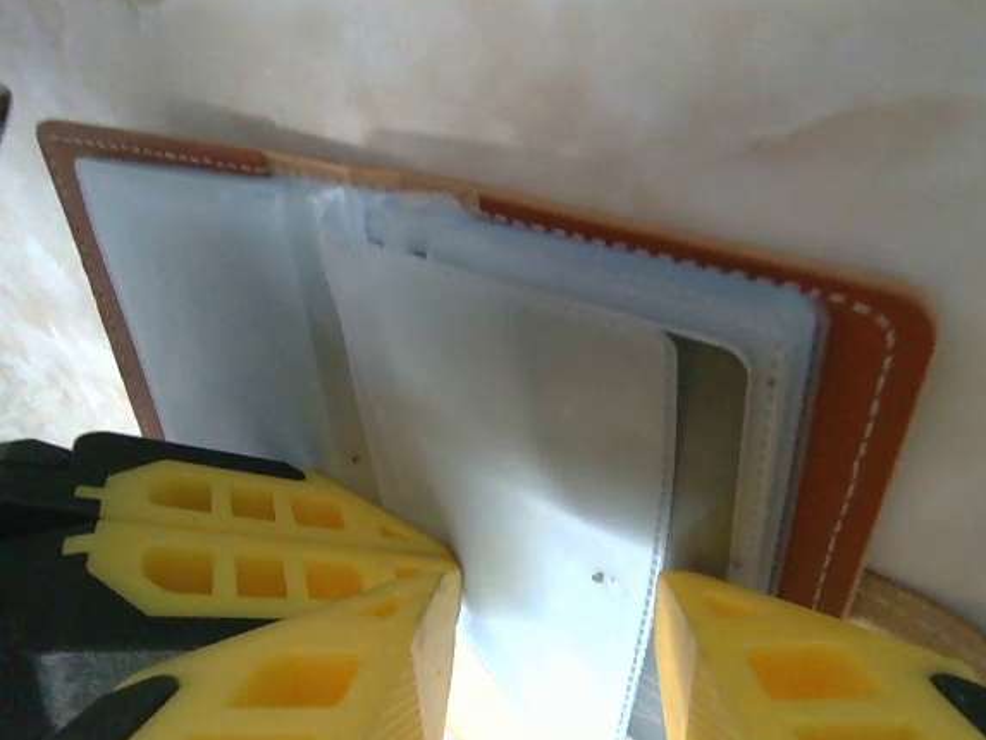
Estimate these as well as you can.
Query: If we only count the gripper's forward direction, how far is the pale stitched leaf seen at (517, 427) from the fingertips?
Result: About 0.017m.
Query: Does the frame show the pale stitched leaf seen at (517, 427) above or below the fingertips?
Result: Above.
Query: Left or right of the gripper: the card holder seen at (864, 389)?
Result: Right!
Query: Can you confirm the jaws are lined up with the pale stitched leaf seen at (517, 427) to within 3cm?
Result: Yes
